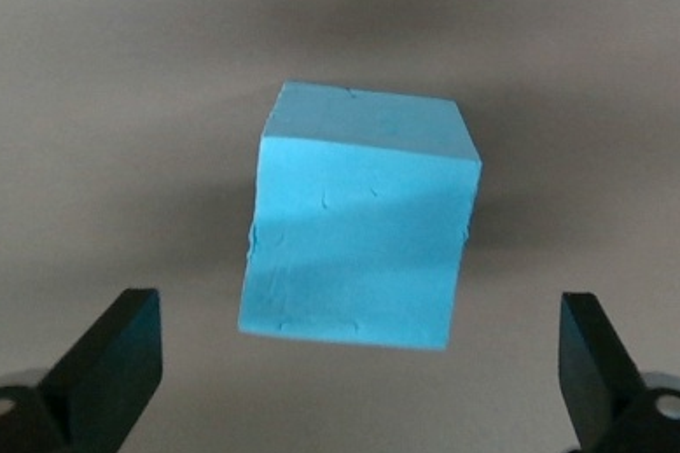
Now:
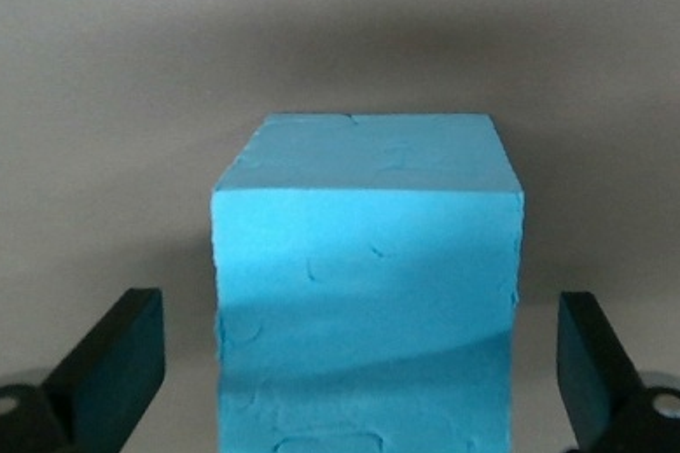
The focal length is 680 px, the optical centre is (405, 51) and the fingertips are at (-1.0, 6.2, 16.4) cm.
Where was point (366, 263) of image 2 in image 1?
[364, 200]
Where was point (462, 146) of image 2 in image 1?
[437, 122]
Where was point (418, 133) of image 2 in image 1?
[403, 110]
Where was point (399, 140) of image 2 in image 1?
[389, 113]
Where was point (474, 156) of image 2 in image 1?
[446, 131]
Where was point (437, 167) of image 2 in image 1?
[420, 136]
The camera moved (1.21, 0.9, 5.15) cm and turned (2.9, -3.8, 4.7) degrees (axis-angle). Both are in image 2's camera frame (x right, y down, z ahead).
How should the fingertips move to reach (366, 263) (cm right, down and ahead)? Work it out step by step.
Same point in image 1: (364, 200)
Lens distortion: small
Without the rotation = (364, 200) rotated by (-2.9, 3.8, -4.7) degrees = (423, 237)
Shift in x = 423 - 366 = 57 px
Pixels from centre = 423 - 405 = 18 px
Depth = (focal length × move right - pixels from centre × move ahead) / shift = (680 × 1.21 - 18 × 5.15) / 57 = (822.8 - 92.7) / 57 = 730.1 / 57 = 12.8 cm
Right of the camera = (x - centre x) × depth / focal length = (366 - 405) × 12.8 / 680 = -0.7 cm
Down from the camera = (y - centre y) × depth / focal length = (263 - 51) × 12.8 / 680 = 4.0 cm
Offset = (right, down, depth) - fingertips = (-0.7, 4.0, 12.8) - (-1.0, 6.2, 16.4) = (0.3, -2.2, -3.6) cm
Between the fingers? no
